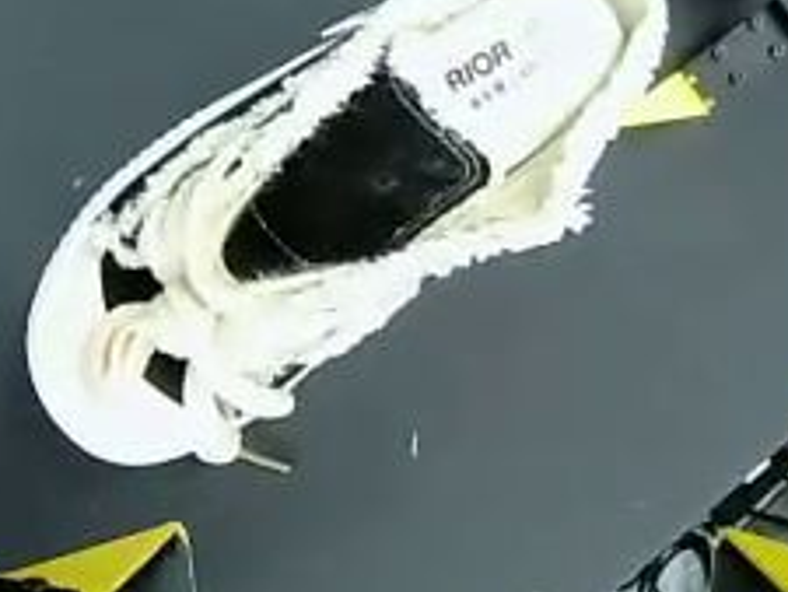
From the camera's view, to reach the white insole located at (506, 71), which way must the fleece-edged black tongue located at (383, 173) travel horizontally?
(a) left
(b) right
b
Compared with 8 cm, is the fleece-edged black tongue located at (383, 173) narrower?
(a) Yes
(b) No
a
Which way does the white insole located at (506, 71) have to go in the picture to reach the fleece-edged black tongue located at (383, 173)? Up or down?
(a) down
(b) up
a
